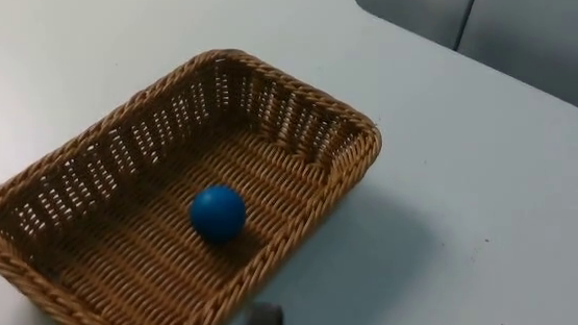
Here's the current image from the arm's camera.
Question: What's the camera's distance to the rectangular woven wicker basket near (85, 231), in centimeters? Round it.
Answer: Around 52 cm.

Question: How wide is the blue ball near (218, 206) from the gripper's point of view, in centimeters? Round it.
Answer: roughly 4 cm

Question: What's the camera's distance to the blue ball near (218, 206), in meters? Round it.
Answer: Depth: 0.49 m.

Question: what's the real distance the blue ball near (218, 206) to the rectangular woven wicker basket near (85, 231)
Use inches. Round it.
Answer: Approximately 4 in.

